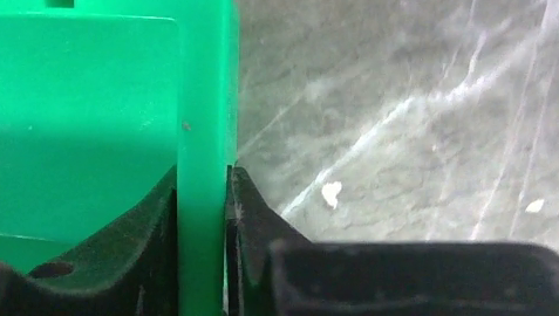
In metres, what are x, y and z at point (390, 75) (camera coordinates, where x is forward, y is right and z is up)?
(0.189, 0.040, 0.031)

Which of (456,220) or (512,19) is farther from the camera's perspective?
(456,220)

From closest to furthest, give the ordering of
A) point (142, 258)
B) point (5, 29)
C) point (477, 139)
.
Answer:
1. point (142, 258)
2. point (5, 29)
3. point (477, 139)

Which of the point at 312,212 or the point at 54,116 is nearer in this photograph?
the point at 54,116

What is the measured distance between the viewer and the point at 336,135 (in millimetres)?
197

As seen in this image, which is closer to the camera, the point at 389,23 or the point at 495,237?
the point at 389,23

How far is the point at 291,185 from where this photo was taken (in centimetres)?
20.4

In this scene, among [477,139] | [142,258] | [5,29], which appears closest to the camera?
[142,258]

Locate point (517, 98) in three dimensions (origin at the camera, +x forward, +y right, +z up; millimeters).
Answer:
(192, 86, 22)

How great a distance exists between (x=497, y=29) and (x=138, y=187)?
0.467 ft

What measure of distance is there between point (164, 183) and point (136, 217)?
2.4 centimetres

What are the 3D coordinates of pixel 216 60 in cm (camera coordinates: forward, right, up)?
(10.5, -1.3, 2.1)

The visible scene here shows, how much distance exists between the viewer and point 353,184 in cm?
20.4

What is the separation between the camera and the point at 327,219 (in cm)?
20.9

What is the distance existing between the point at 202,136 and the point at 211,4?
0.028 m

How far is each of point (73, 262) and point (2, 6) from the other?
0.198 ft

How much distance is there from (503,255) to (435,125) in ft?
0.545

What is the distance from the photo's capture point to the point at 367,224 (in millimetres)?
209

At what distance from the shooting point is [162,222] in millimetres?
99

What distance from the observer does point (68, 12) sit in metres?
0.102

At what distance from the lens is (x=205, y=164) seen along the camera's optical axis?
4.42 inches

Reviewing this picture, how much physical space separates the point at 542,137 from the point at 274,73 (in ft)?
0.332

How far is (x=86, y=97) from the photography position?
181mm
